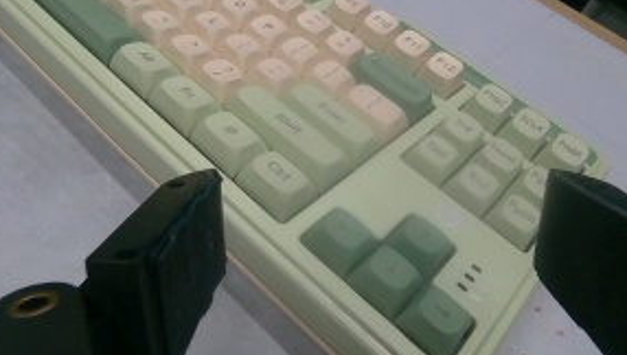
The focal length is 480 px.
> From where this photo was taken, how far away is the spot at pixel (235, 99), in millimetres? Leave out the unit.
177
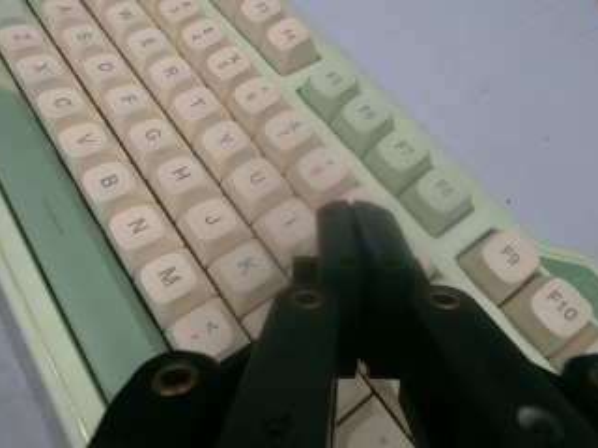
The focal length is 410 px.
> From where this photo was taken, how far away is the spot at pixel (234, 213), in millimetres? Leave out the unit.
126
